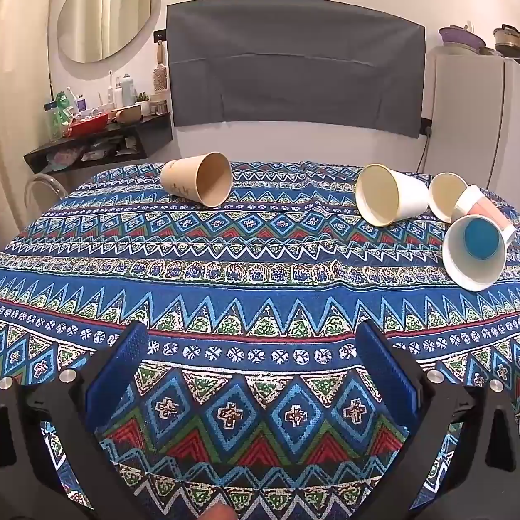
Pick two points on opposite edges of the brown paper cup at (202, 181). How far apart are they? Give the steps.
Actual span ~ 9.4 cm
Endpoints: (165, 189), (232, 175)
Span in the image = sqrt((232 - 165)**2 + (189 - 175)**2) = 68 px
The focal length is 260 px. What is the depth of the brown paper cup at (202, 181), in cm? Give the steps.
Depth = focal length * actual span / span in the image = 260 * 9.4 / 68 = 35.9 cm
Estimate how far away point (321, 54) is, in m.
0.80
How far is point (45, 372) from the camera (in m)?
0.13
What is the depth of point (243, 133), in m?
1.03
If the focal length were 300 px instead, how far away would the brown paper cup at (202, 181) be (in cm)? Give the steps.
Depth = focal length * actual span / span in the image = 300 * 9.4 / 68 = 41.5 cm
